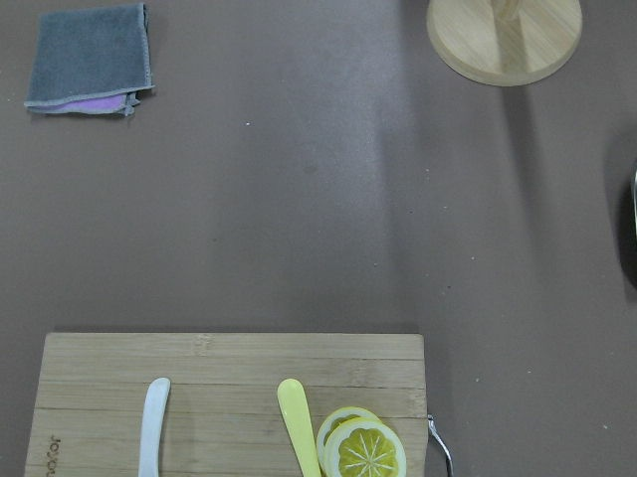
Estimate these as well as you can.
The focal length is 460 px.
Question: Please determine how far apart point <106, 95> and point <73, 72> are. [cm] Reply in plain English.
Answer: Around 5.0 centimeters.

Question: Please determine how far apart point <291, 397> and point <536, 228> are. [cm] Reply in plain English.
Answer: Around 25.7 centimeters.

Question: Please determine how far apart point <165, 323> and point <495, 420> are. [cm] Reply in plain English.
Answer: Around 29.1 centimeters.

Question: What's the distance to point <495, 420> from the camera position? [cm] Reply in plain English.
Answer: Maybe 36.8 centimeters.

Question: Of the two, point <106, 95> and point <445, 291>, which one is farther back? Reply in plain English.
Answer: Point <106, 95> is further.

